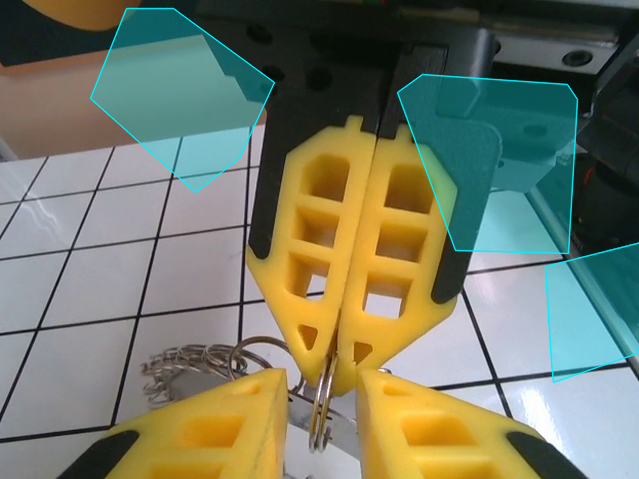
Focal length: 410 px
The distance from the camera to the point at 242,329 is 0.359 m.
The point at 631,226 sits 0.344 m from the camera.
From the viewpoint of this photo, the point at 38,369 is 0.355 m away.
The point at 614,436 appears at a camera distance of 0.273 m.
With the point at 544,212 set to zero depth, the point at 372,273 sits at -0.309 m.
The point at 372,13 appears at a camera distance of 0.091 m.
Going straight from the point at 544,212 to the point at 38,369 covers 0.498 m.
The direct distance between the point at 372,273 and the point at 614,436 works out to 0.286 m.
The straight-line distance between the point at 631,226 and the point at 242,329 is 0.346 m.
